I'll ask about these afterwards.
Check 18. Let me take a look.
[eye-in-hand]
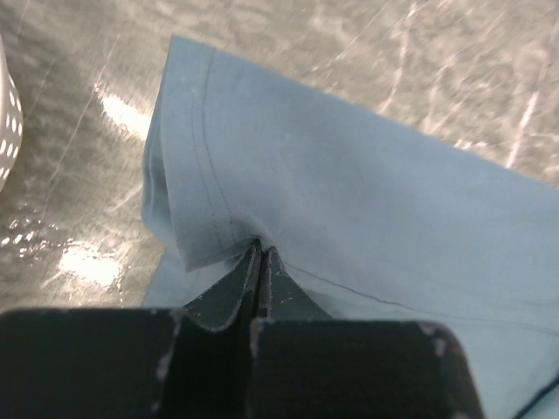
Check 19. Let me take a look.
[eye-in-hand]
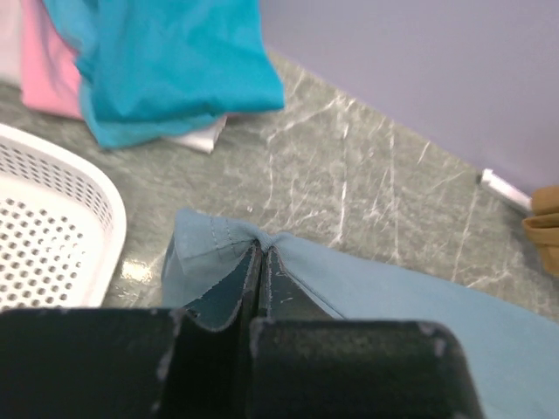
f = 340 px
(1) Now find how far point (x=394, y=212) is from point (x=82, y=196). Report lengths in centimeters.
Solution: 46 cm
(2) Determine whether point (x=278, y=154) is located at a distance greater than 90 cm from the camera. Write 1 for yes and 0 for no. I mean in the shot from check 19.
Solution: 0
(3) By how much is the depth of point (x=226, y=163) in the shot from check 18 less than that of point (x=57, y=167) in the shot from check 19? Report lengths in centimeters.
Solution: 12 cm
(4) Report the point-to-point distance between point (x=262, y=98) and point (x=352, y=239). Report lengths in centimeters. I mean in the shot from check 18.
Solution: 11 cm
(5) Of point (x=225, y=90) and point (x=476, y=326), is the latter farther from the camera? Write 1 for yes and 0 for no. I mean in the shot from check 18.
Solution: 1
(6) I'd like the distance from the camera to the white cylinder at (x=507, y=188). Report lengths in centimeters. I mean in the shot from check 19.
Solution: 69 cm
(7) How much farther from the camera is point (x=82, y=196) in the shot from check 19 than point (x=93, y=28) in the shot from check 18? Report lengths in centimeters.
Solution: 18 cm
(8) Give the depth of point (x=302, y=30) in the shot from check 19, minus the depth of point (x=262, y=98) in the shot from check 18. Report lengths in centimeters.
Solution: 31 cm
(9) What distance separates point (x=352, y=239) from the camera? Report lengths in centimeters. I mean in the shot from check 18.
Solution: 24 cm
